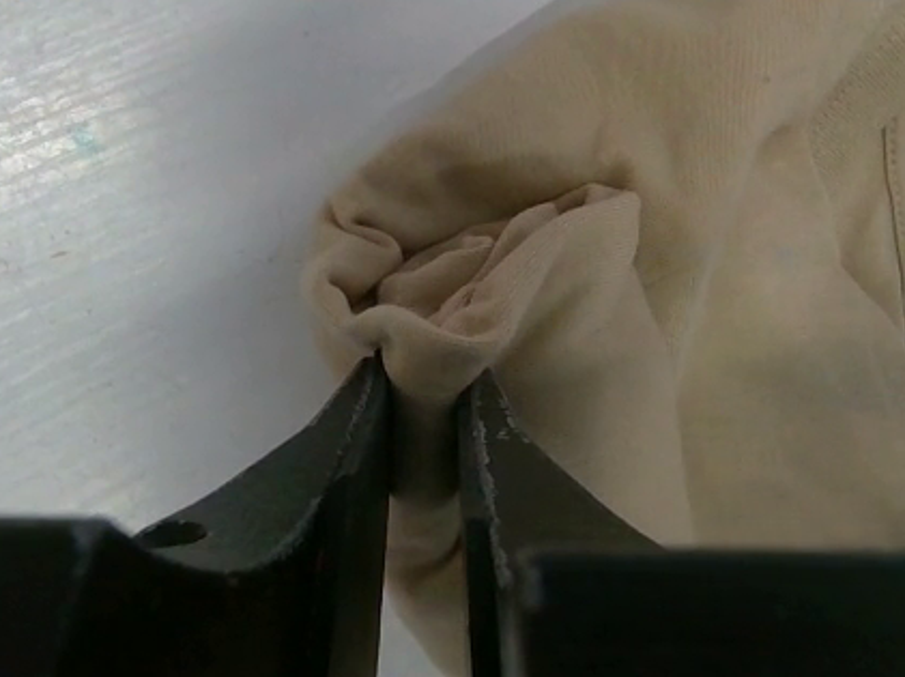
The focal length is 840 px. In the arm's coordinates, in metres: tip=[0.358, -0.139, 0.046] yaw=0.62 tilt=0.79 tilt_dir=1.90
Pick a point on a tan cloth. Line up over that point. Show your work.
Tan cloth: at (688, 218)
Going straight down, the gripper lands at: (429, 382)
Gap right in the image ≈ 0.062 m
Gap up in the image ≈ 0.027 m
Image right, in the arm's axes = (cos(yaw), sin(yaw)) = (cos(0.62), sin(0.62)) = (0.814, 0.581)
Image up, in the arm's axes = (-sin(yaw), cos(yaw)) = (-0.581, 0.814)
Move = gap right * image right + gap up * image up = 0.062 * (0.814, 0.581) + 0.027 * (-0.581, 0.814) = (0.035, 0.058) m
Target = tip + move = (0.358, -0.139) + (0.035, 0.058) = (0.393, -0.081) m
Length of the move = sqrt(0.035^2 + 0.058^2) = 0.068 m
Lined up before the move (within 0.02 m)? 0.068 >= 0.02, so no
